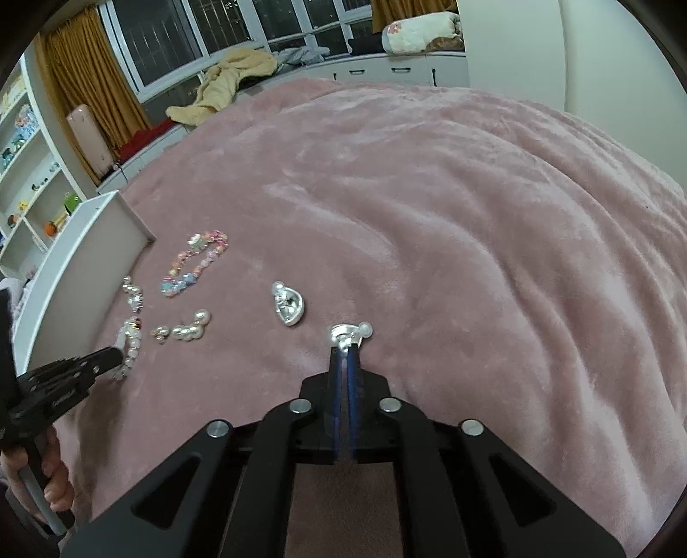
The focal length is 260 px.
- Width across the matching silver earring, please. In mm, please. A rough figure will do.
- 19 millimeters.
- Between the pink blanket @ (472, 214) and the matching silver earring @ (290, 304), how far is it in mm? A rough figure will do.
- 140 millimeters.
